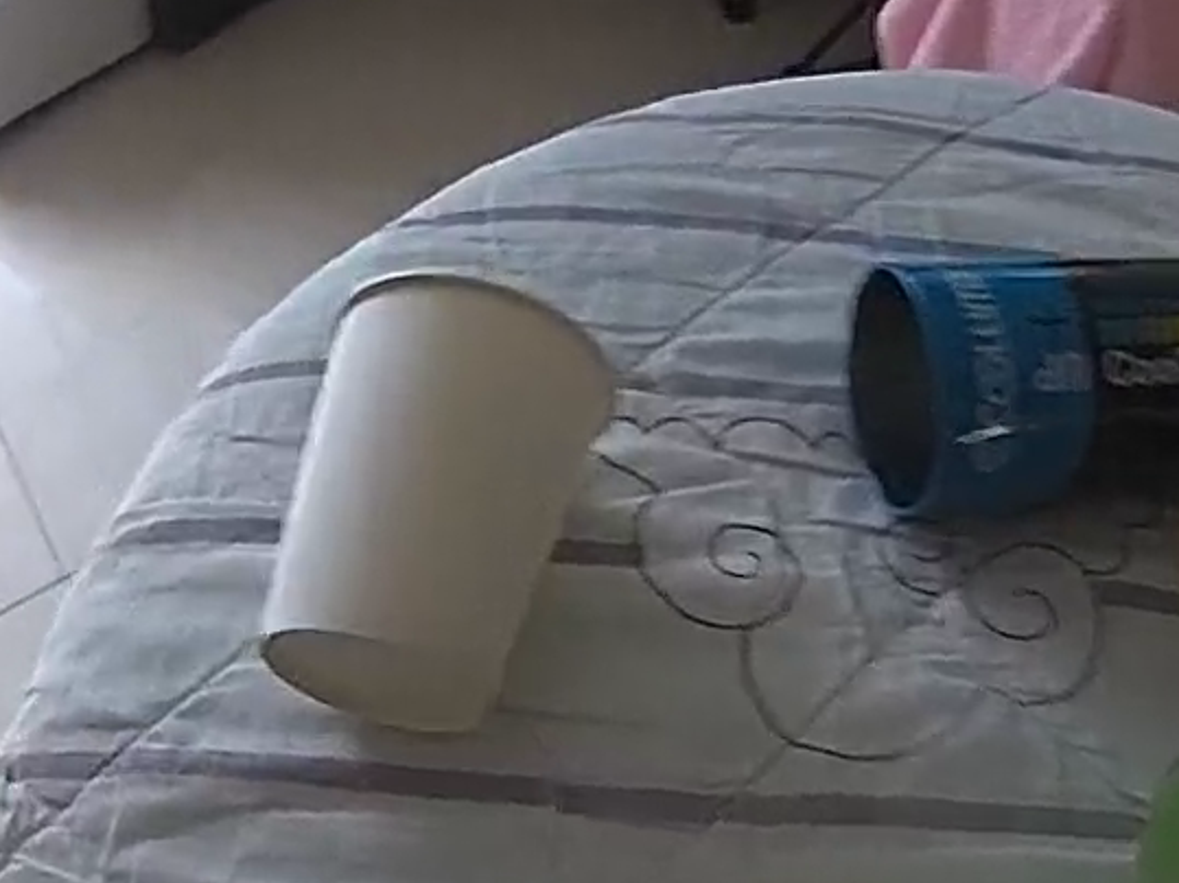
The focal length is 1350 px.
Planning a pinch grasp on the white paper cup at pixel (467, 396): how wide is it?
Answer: ~6.0 cm
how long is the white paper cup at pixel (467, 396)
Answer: ~10.0 cm
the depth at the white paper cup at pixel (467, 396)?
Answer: ~28.9 cm
